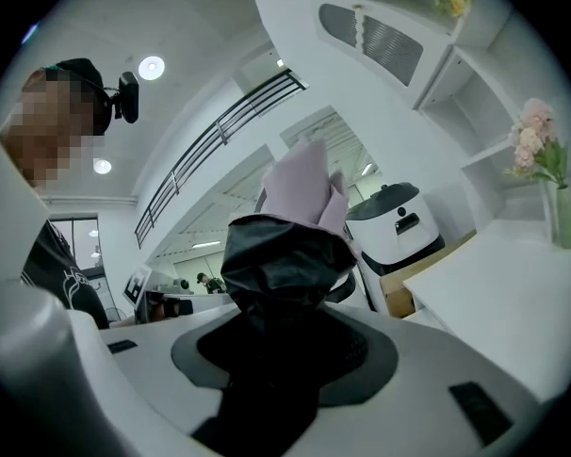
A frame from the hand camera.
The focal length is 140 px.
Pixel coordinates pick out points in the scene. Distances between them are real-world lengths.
The segment joining point (x=232, y=122) and point (x=408, y=221) has a length of 288 cm.
The segment joining point (x=230, y=202) and point (x=252, y=120) has a length of 179 cm.
The segment joining point (x=354, y=122) and point (x=287, y=121) has a length of 87 cm.
